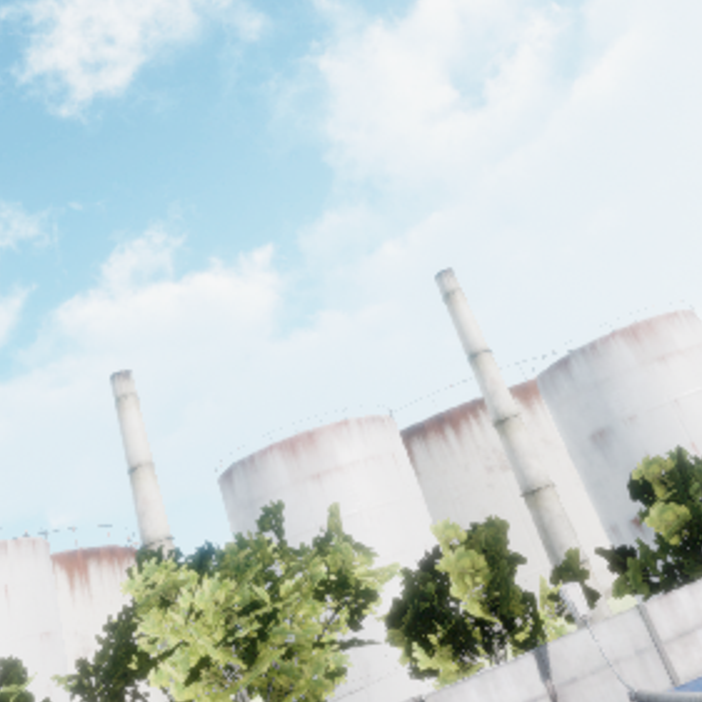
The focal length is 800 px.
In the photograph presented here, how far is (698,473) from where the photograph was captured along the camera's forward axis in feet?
89.5

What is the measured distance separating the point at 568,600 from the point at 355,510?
31818 millimetres

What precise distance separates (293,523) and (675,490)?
29.5 metres

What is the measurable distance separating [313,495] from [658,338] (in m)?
26.2

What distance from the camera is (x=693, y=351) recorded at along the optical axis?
5715 cm

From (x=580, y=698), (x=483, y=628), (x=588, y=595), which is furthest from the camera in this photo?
(x=588, y=595)

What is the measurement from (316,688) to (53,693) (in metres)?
34.3

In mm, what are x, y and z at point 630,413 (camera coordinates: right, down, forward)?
(18983, 3839, 56345)

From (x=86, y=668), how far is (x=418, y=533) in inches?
1211

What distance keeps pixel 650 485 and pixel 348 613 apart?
34.6 ft

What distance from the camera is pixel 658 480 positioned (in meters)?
27.2

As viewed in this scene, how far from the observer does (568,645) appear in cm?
2171

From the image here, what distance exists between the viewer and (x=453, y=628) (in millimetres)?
22705

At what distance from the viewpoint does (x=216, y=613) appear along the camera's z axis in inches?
910

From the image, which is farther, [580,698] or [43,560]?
[43,560]

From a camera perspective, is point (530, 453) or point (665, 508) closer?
point (665, 508)

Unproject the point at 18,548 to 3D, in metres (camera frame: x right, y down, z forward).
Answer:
(-20.94, 11.93, 53.08)

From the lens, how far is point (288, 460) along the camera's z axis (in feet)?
173

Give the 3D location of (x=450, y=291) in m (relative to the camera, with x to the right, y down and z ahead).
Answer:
(7.18, -4.59, 57.98)

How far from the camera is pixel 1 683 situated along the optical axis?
2528cm

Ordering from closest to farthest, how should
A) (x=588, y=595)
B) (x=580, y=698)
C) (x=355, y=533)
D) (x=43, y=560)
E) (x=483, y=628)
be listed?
(x=580, y=698) → (x=483, y=628) → (x=588, y=595) → (x=355, y=533) → (x=43, y=560)

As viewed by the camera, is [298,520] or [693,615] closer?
[693,615]

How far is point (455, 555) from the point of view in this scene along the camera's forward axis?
22.3m
